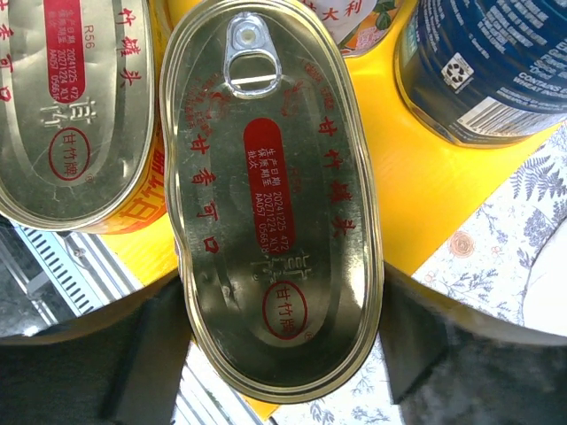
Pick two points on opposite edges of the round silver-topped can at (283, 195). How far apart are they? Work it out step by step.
True span ≈ 6.3 cm
Edge pixels: (169, 215), (372, 181)
Apparent span = √((372 - 169)² + (215 - 181)²) = 206 px
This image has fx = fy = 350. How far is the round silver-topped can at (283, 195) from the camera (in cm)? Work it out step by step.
Distance = focal length × true span / apparent span = 350 × 6.3 / 206 = 10.7 cm
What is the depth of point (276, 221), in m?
0.10
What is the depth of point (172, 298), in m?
0.10
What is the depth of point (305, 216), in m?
0.10
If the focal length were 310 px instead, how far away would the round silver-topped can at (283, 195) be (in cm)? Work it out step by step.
Distance = focal length × true span / apparent span = 310 × 6.3 / 206 = 9.5 cm
